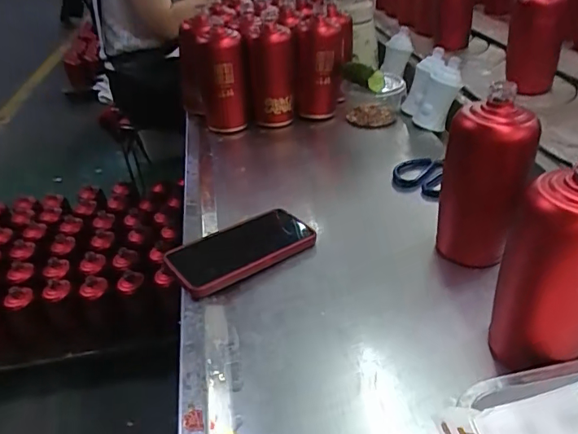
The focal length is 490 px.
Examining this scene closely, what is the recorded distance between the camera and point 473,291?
1.688ft

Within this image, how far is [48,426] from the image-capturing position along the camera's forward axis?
1.22m

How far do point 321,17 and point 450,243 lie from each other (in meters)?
0.58

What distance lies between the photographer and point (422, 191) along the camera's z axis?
0.70 metres

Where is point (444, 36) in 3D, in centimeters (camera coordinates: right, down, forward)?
(33.5, -39.1, 105.8)

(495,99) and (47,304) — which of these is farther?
(47,304)

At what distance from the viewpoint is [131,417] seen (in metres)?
1.20

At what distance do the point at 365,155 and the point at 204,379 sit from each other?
56.9 centimetres

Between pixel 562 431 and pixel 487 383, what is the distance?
58 mm

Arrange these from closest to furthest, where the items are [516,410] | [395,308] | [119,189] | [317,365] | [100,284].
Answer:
[516,410]
[317,365]
[395,308]
[100,284]
[119,189]

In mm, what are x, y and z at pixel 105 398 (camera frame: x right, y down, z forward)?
(-465, 460, 1240)

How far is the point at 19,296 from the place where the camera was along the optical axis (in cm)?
120.7

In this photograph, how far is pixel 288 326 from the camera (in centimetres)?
48.7

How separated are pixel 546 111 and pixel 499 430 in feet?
2.16

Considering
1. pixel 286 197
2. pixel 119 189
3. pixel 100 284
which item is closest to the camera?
pixel 286 197

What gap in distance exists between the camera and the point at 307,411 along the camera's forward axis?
39.9 centimetres

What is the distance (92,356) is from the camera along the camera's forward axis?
4.143 feet

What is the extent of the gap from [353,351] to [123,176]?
1.89m

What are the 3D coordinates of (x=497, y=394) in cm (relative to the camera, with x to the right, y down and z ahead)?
(16.2, 13.8, 37.9)

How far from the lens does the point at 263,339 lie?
0.47 meters

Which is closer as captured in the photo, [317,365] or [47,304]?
[317,365]

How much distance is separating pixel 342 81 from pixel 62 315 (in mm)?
910

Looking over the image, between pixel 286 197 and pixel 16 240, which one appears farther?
pixel 16 240
